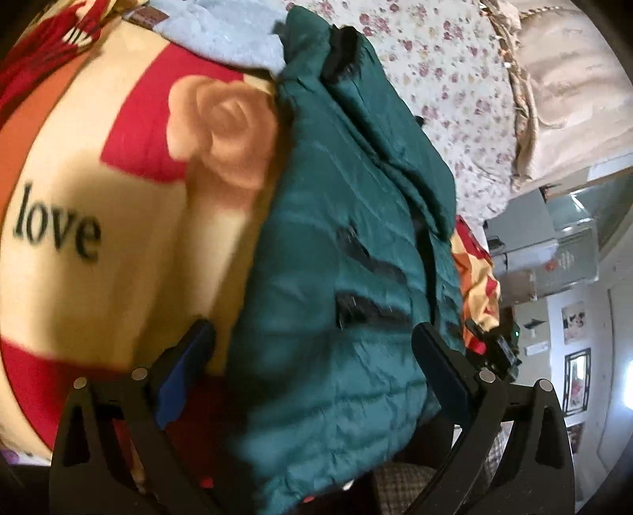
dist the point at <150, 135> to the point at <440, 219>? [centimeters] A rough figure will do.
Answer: Close to 39 centimeters.
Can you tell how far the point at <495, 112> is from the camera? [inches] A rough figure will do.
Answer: Close to 19 inches.
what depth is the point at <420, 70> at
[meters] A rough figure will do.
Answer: It's 0.37 meters away.
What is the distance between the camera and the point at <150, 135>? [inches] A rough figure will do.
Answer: I'd estimate 4 inches.
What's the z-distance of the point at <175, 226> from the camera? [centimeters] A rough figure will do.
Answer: The depth is 10 centimeters.
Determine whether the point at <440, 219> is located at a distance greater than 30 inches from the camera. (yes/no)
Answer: no
